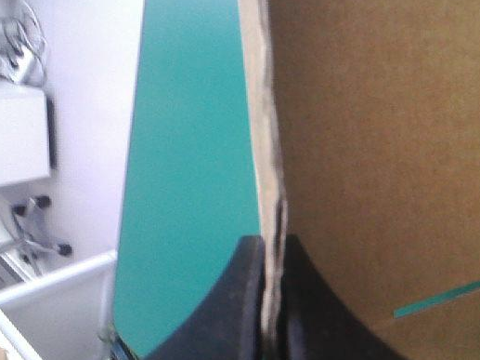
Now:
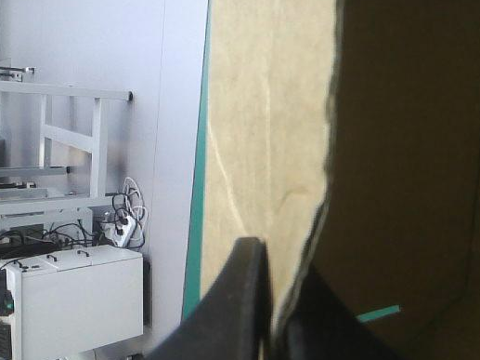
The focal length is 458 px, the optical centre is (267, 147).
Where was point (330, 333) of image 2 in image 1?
on the gripper
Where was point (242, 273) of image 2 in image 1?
on the gripper
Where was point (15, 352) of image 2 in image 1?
out of view
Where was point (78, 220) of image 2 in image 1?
out of view
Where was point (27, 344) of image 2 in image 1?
out of view
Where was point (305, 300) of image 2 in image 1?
on the gripper
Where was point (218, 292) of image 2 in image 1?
on the gripper
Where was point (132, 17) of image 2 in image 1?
out of view
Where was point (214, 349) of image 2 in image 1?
on the gripper
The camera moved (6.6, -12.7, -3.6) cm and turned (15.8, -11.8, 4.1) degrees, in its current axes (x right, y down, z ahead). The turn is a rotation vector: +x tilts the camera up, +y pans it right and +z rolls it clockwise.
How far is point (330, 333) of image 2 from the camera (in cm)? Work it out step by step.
Match in image 1: it moves with the camera, so can't triangulate
Depth ≈ 7.4 cm
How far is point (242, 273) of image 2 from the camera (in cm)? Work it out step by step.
Match in image 1: it moves with the camera, so can't triangulate
Depth ≈ 9.4 cm
